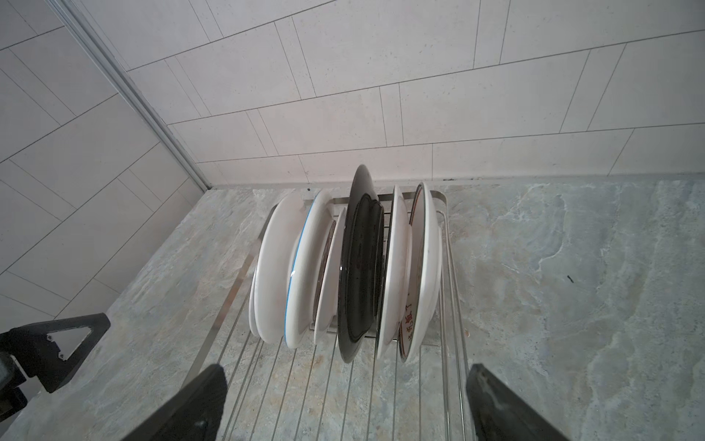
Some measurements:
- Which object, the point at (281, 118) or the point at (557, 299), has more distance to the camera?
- the point at (281, 118)
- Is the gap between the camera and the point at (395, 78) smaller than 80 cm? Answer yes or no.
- yes
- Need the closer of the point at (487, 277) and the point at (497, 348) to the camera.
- the point at (497, 348)
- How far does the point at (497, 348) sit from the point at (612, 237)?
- 25 cm
